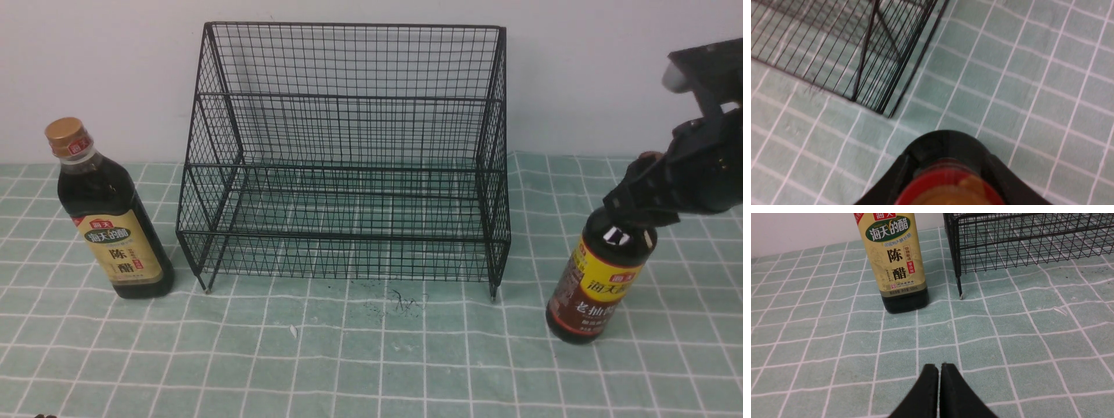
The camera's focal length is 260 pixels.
If you measured straight from the spot at (836, 161) to the table near (1006, 85) with a ruler, what would you get? Tell me briefly.
Answer:
Roughly 9.5 inches in a straight line.
At what distance from the camera does the spot at (1052, 37) appear? Tell me briefly.
Answer:
Roughly 14.0 inches.
depth of the table near (1006, 85)
Tell me briefly.
Answer:
Estimated at 13.5 inches.
I'd like the distance from the camera to the spot at (836, 161). Answer in a sentence.
Answer:
The spot at (836, 161) sits about 12.9 inches away.
What's the 3D distance the spot at (762, 53) to the spot at (764, 67)? Answer in a sentence.
Answer:
That's roughly 0.9 inches.
The spot at (1097, 44) to the spot at (858, 94), how far? Tell me briefly.
Answer:
roughly 13.0 inches
